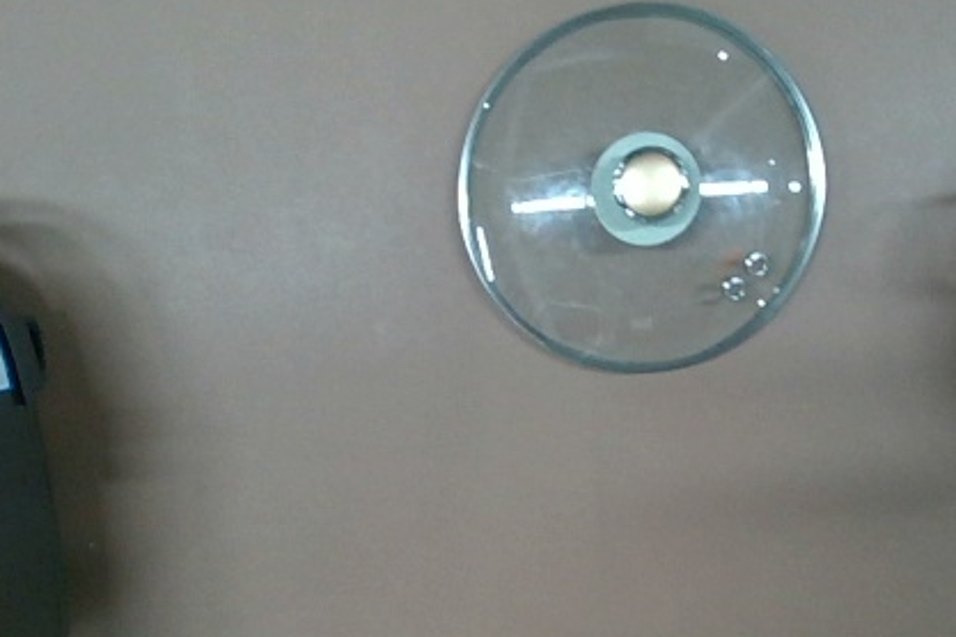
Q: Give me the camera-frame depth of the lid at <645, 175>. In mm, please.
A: about 548 millimetres
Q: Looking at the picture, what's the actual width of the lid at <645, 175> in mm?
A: about 240 millimetres
